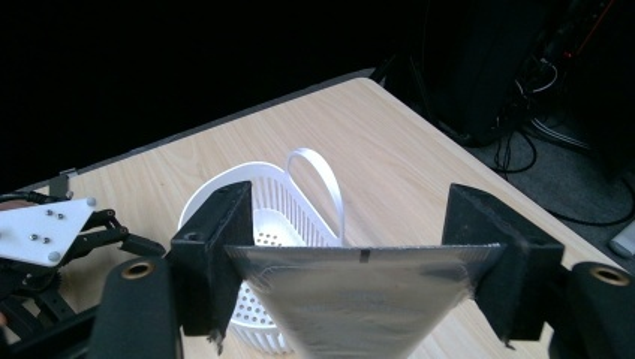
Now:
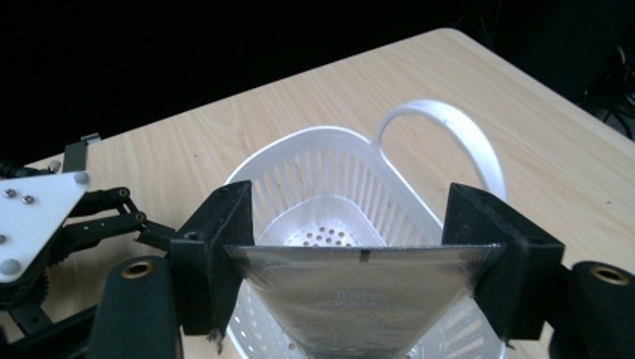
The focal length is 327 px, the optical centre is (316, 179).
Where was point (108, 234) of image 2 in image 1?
[99, 244]
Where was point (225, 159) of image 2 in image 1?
[187, 186]
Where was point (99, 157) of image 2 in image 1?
[80, 188]
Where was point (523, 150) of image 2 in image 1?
[409, 171]
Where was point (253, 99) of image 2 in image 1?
[208, 137]
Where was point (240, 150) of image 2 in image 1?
[198, 178]
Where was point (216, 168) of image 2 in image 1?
[179, 193]
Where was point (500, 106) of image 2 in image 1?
[396, 139]
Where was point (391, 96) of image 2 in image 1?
[317, 133]
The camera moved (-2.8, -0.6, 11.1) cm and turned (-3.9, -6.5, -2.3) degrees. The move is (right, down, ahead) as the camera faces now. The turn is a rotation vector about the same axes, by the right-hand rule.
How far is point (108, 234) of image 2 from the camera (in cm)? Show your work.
Match in image 1: (99, 244)
Lens distortion: small
Without the rotation = (99, 244) rotated by (3.9, 6.5, 2.3) degrees = (149, 210)
Disparity in x = 149 - 108 = 41 px
Pixels from centre = 149 - 316 = -167 px
Depth = (focal length * move right - pixels from centre * move ahead) / disparity = (327 * (-2.8) - (-167) * 11.1) / 41 = (-915.6 - (-1853.7)) / 41 = 938.1 / 41 = 22.9 cm
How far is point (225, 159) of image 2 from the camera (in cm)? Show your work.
Match in image 1: (187, 186)
Lens distortion: small
Without the rotation = (187, 186) rotated by (3.9, 6.5, 2.3) degrees = (228, 160)
Disparity in x = 228 - 225 = 3 px, too small to triangulate
Depth by eye ~ 33.8 cm
